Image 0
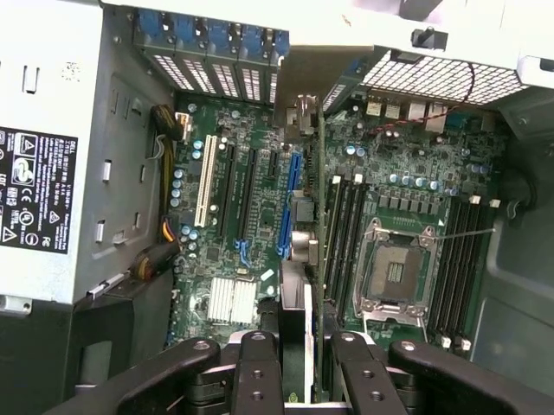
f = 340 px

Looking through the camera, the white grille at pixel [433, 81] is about 257 millimetres away.
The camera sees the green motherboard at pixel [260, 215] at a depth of 334 millimetres.
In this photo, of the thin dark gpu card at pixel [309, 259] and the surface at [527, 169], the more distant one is the surface at [527, 169].
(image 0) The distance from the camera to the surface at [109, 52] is 191 millimetres.
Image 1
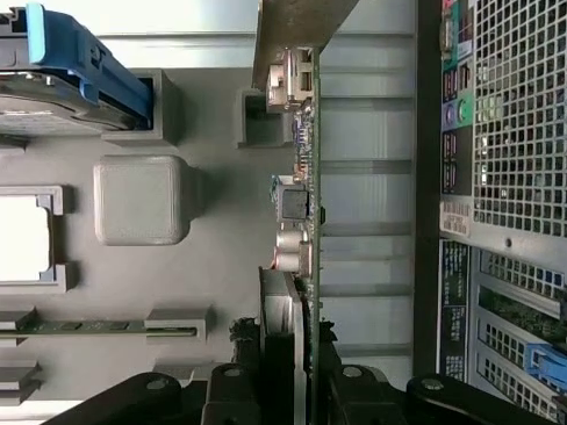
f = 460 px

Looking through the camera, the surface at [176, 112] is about 271 millimetres away.
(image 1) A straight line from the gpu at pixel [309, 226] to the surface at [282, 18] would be 60 millimetres long.
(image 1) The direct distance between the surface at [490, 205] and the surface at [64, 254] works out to 245 millimetres.
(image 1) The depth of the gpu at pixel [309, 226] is 141 millimetres.
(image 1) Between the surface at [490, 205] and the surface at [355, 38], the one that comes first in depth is the surface at [490, 205].
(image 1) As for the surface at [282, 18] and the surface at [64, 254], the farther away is the surface at [64, 254].
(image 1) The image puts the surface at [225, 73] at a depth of 280 millimetres.
